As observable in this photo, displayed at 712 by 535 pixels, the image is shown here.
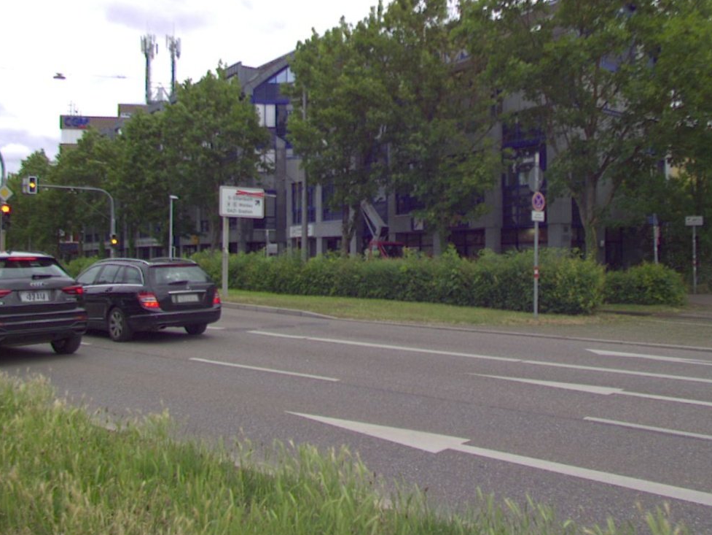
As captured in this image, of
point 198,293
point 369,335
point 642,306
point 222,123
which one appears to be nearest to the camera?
point 198,293

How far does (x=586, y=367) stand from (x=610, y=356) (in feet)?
4.77

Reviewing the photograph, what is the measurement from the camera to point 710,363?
10043 millimetres

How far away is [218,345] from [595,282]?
10184mm

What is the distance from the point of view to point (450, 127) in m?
29.5

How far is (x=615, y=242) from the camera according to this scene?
34.9 m

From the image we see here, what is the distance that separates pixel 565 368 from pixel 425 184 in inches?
882

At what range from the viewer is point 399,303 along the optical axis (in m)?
22.4

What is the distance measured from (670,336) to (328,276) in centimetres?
1481

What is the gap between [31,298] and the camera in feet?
34.3

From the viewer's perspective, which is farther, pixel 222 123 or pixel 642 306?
pixel 222 123

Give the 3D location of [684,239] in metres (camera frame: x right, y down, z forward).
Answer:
(14.55, -1.21, 31.88)

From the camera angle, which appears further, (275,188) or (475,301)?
(275,188)

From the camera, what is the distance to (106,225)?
6940 cm

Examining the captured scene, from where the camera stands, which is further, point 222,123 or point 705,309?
point 222,123

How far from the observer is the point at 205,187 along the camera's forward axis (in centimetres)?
4860

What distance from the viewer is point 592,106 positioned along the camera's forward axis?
2511 centimetres

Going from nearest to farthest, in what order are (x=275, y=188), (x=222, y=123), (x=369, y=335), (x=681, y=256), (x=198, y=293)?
1. (x=198, y=293)
2. (x=369, y=335)
3. (x=681, y=256)
4. (x=222, y=123)
5. (x=275, y=188)

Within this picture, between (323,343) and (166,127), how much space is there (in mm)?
47970

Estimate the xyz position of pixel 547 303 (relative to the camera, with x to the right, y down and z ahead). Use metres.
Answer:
(4.87, 0.89, 18.38)

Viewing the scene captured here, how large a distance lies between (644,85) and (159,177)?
119 feet

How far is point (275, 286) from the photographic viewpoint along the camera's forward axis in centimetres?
2991

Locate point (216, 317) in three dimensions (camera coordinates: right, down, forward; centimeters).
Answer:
(-252, 86, 1321)
